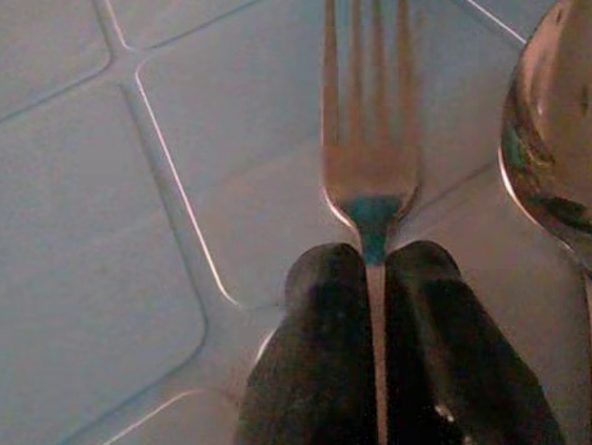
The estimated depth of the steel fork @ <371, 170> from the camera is 11.7 cm.
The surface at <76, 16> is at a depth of 17.2 cm.
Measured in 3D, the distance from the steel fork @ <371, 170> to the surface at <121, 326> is 6.5 cm.
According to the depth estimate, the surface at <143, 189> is 12.8 cm from the camera.
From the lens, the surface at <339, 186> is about 11.6 cm away.
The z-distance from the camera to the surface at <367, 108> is 12.4 cm.
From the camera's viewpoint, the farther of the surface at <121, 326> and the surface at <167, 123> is the surface at <167, 123>.
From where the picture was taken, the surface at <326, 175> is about 11.7 cm away.
